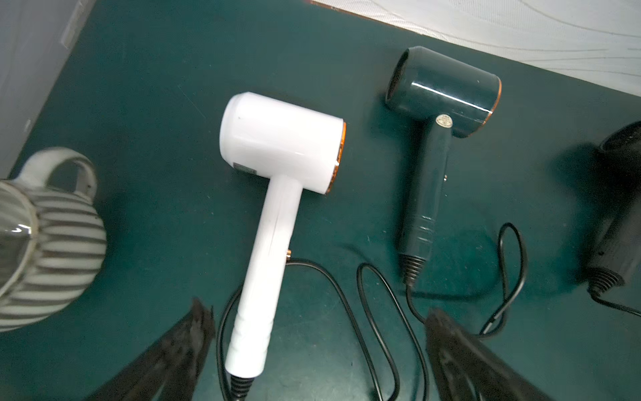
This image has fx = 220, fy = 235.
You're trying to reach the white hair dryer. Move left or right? Left
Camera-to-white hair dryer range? Approximately 19.9 cm
